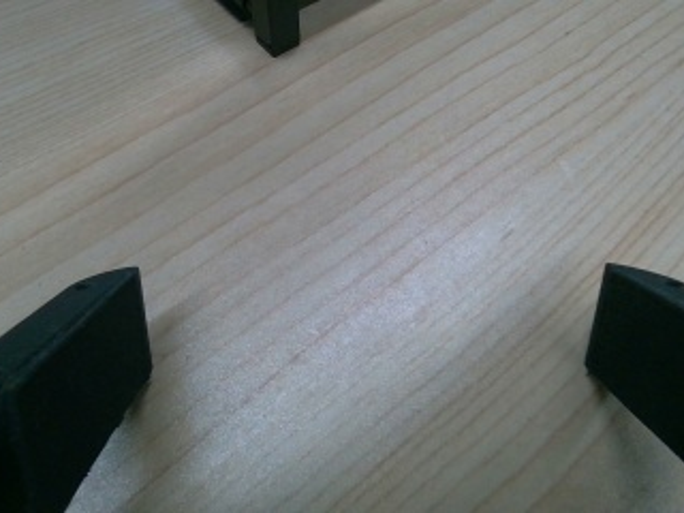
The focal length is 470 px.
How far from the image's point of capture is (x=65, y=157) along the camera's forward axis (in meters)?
0.057

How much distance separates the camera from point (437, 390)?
0.048 metres

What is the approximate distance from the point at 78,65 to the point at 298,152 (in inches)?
1.40

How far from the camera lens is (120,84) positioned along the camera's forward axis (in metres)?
0.063

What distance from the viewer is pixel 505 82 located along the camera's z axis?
66mm

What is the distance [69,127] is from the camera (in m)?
0.059

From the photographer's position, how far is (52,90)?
6.2cm

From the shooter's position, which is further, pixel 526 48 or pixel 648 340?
pixel 526 48

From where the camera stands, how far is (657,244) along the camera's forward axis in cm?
5.6

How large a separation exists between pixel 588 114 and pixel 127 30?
0.067 meters

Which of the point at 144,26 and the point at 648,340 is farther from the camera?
the point at 144,26

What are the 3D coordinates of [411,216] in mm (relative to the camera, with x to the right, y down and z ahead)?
(8, -5, 57)

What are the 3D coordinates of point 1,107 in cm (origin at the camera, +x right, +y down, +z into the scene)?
(-4.6, -2.0, 6.0)

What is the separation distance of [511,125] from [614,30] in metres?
0.027

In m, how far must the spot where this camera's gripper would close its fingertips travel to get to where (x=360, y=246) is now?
0.060

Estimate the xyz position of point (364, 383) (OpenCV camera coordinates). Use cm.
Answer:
(0.2, 1.3, 4.8)

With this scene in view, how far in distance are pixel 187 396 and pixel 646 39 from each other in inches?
3.20

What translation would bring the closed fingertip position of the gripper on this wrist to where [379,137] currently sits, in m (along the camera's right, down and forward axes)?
(0.001, -0.023, -0.053)

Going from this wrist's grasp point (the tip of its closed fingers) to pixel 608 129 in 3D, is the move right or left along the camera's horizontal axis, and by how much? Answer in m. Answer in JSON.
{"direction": "right", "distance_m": 0.032}

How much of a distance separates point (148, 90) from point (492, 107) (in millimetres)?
47

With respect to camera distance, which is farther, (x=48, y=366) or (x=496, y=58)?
(x=496, y=58)

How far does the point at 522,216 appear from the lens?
0.057m

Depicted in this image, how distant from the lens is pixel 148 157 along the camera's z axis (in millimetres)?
58
